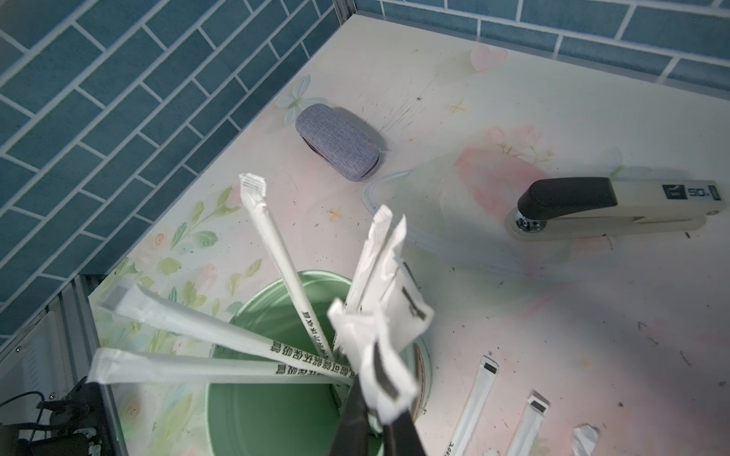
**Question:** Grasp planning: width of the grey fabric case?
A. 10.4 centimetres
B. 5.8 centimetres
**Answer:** B. 5.8 centimetres

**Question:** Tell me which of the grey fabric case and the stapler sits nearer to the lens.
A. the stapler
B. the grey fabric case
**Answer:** A. the stapler

